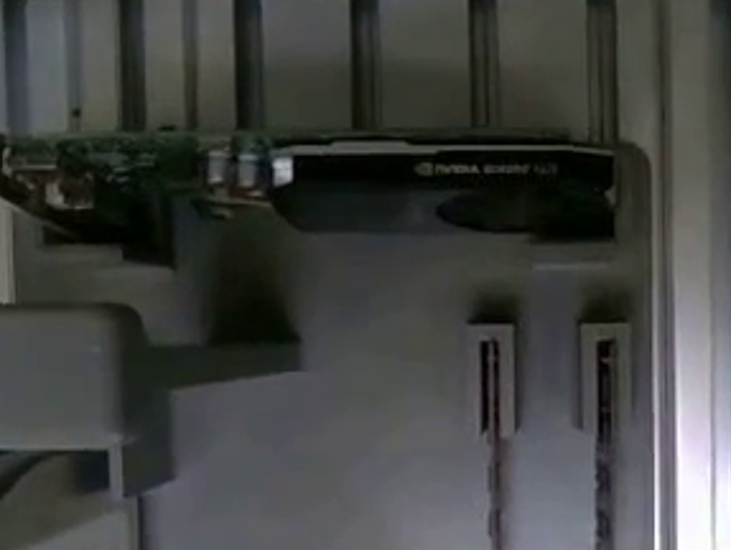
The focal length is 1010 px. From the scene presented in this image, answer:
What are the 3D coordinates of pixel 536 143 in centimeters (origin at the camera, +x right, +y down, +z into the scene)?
(4.4, -3.4, 26.1)

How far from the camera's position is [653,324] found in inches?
12.72

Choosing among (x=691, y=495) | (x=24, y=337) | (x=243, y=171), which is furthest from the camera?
(x=691, y=495)

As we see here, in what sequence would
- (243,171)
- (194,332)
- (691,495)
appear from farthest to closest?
(194,332)
(691,495)
(243,171)

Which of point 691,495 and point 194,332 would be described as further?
point 194,332

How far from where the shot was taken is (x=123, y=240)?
1.064ft

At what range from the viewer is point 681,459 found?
0.321 meters

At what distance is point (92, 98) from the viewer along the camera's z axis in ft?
1.193

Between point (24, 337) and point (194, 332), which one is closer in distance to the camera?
point (24, 337)

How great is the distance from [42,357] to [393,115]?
0.553ft

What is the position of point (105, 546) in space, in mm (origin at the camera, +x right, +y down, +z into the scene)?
(-79, 84, 320)

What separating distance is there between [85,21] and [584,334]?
0.198 m

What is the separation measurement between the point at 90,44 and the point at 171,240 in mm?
73

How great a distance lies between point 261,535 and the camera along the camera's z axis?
1.111ft

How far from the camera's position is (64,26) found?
366 mm

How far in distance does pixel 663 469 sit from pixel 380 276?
0.114 m

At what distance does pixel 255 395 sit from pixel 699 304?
0.491 ft

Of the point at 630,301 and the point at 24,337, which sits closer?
the point at 24,337

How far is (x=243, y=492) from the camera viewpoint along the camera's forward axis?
0.340 meters

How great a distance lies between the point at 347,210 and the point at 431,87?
0.253 ft

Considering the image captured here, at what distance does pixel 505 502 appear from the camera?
0.324 meters

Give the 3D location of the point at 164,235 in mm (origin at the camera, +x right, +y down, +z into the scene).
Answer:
(-64, -12, 347)

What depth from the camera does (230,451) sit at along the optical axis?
0.341 metres
